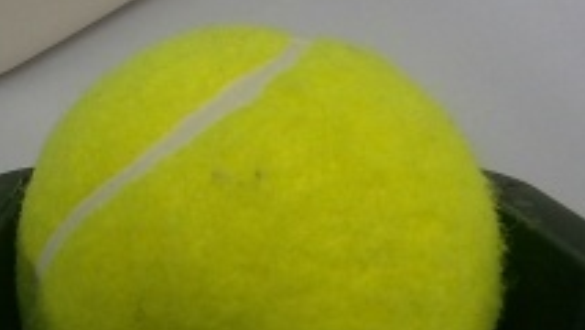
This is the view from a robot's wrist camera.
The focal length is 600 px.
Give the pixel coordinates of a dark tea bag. No dark tea bag in view.
I'd like the distance from the camera to pixel (x=468, y=281). (Unit: millimeters) No need to be exact. Write numbers in words. Seventy-six millimetres.
Locate a ball with one point. (x=265, y=262)
